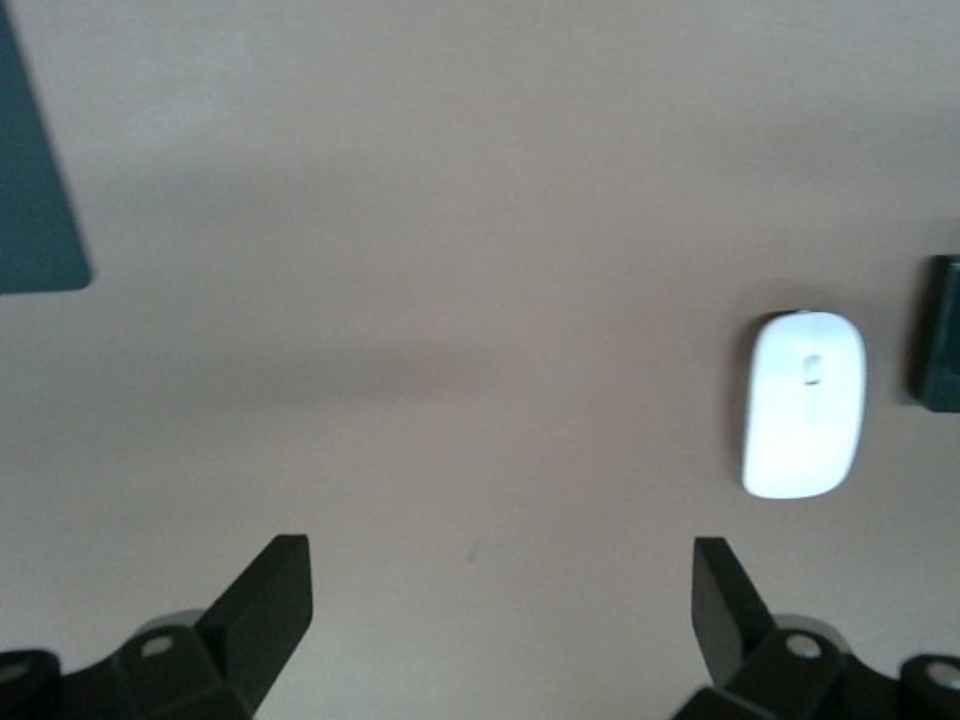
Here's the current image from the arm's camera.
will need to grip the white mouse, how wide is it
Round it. about 6 centimeters
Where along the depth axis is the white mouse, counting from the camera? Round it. about 33 centimeters
